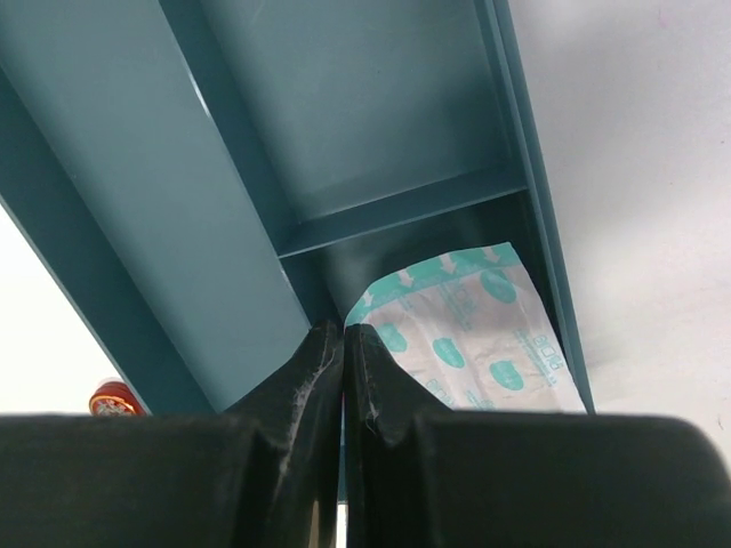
**Question:** which of the spot at x=9, y=381 and the spot at x=459, y=352 does the camera see from farther away
**Answer:** Of the spot at x=9, y=381 and the spot at x=459, y=352, the more distant from the viewpoint is the spot at x=9, y=381.

**Question:** which is deeper the spot at x=229, y=516 or the packet seen at x=466, y=343
**Answer:** Comparing how far the spot at x=229, y=516 and the packet seen at x=466, y=343 are from the camera, the farther is the packet seen at x=466, y=343.

**Question:** Is the separation between the spot at x=385, y=311 and the camera under 0.23 m?
**Answer:** yep

**Question:** From this vantage point, how far off is the spot at x=551, y=140?
**Answer:** The spot at x=551, y=140 lies at roughly 0.146 m from the camera.

